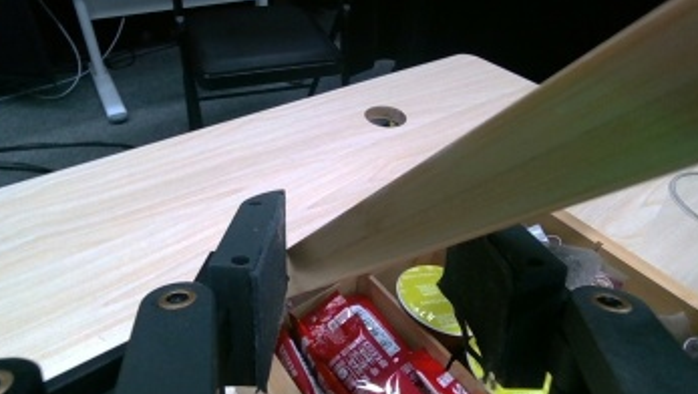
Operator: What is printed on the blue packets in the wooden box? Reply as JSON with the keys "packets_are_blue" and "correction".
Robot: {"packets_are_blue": false, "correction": "The packets in the wooden box are red with pale printing, not blue."}
Operator: How far from the spot at 423,290 is the dark chair at 252,43?
Robot: 1107 mm
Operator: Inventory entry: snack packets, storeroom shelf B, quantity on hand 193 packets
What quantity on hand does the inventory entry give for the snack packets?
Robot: 193 packets
Operator: Tell me the distance from the viewpoint to the dark chair at 252,43.
Robot: 1191 mm
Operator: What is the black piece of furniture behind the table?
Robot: A chair
Operator: How much distance separates the camera from the surface at 298,49?
Robot: 1181 mm
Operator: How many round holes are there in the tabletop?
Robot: One
